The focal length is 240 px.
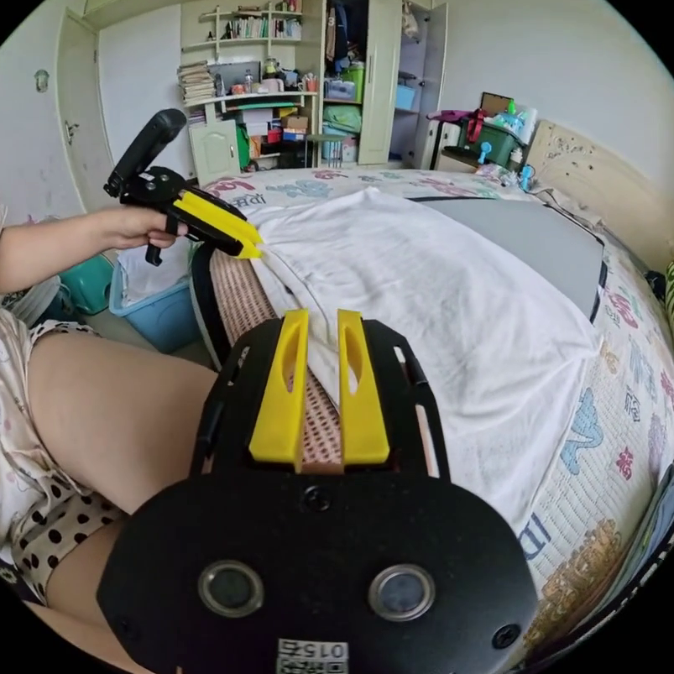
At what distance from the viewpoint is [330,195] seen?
1.184 meters

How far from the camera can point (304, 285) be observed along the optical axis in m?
0.571

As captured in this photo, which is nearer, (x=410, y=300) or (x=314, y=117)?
(x=410, y=300)

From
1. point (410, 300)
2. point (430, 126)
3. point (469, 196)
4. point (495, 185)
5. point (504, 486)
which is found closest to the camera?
point (504, 486)

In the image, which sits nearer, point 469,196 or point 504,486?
point 504,486

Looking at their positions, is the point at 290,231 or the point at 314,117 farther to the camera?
the point at 314,117

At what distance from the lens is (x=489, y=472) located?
333 mm

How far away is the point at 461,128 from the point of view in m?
3.186

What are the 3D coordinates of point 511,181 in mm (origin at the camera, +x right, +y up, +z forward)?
(2567, 2160, 2463)

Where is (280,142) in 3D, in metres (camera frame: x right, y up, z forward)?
(-1.211, 4.389, 4.203)

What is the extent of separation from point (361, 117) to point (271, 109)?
2.008 metres

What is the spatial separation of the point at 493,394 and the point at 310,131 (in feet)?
18.864

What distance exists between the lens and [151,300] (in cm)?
120.9

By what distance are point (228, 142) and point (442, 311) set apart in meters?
5.120

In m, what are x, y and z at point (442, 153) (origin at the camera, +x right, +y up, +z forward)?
(2.068, 3.401, 3.451)

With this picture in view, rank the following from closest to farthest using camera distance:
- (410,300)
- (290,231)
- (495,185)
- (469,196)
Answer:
(410,300) < (290,231) < (469,196) < (495,185)

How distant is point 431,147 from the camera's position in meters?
3.762

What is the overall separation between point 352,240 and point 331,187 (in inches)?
34.23

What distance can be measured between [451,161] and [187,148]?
5598 mm

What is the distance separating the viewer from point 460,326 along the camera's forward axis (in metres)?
0.490

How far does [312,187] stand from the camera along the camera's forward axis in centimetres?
127.7

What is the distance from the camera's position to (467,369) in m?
0.430

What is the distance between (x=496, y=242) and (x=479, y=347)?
2.488 ft
